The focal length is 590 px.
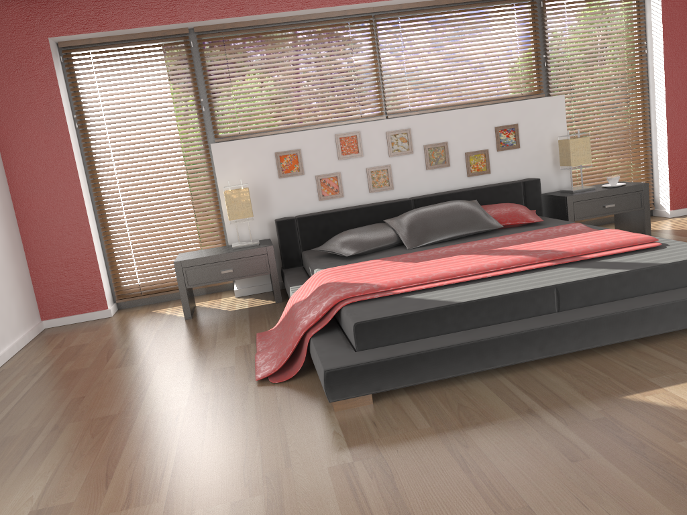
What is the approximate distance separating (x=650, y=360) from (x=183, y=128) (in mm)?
3672

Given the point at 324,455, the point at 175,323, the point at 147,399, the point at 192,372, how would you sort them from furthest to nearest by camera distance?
the point at 175,323 → the point at 192,372 → the point at 147,399 → the point at 324,455

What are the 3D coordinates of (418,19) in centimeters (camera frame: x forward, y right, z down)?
(494, 62, -198)

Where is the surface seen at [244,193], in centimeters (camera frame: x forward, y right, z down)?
(430, -71, -46)

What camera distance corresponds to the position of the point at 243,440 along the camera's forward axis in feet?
7.44

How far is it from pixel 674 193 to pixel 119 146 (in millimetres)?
4774

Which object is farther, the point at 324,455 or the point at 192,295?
the point at 192,295

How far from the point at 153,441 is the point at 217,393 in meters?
0.44

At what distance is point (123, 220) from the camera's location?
15.6 feet

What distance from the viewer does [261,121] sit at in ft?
15.7

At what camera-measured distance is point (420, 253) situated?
3.59 metres

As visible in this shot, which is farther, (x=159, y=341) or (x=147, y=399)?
(x=159, y=341)

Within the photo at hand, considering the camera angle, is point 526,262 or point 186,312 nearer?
point 526,262

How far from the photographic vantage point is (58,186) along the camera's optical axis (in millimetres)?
4445

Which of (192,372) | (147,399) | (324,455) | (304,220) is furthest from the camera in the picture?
(304,220)

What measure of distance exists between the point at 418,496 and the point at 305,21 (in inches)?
158

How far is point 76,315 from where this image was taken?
181 inches

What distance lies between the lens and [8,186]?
4.38 metres

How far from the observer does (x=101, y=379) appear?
126 inches

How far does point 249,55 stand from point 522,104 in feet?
7.37

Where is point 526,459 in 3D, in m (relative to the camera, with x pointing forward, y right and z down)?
(1.86, 0.57, 0.63)

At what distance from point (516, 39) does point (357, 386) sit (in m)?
3.84

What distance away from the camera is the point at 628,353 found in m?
2.56
